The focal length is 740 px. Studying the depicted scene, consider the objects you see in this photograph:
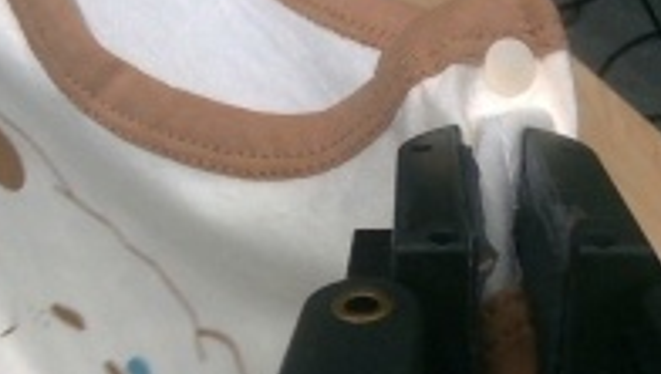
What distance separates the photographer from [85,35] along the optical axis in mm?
166

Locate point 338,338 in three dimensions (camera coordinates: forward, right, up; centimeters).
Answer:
(6.7, 0.1, -1.4)

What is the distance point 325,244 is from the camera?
13.1 cm

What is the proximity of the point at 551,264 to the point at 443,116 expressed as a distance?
0.105ft

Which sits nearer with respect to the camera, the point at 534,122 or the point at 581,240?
the point at 581,240

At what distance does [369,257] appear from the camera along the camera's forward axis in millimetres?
88

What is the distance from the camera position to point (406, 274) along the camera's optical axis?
7.6 cm

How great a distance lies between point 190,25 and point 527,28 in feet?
0.270

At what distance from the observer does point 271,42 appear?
0.490 ft

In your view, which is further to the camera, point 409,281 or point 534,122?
point 534,122

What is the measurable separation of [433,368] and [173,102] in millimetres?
84

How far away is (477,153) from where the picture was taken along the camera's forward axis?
0.330ft

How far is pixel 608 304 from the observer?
7.2 cm

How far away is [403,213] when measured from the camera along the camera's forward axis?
8.2 centimetres

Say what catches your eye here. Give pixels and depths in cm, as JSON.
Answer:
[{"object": "small pale snap stud", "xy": [510, 65], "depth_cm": 9.5}]

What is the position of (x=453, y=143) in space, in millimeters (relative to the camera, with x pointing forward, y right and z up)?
(97, 17, 6)

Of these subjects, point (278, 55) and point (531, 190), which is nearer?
point (531, 190)
